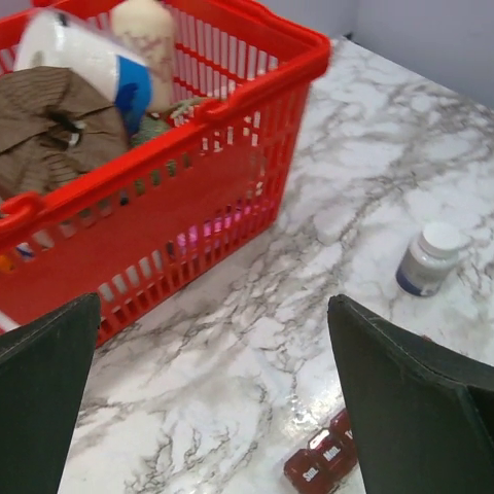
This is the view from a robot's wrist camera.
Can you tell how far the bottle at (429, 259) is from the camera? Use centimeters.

41.7 centimeters

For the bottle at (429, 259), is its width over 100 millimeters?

no

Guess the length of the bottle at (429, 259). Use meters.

0.091 meters

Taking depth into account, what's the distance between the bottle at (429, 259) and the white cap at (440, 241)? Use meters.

0.023 meters

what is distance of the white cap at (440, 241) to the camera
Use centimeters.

40.7 centimeters

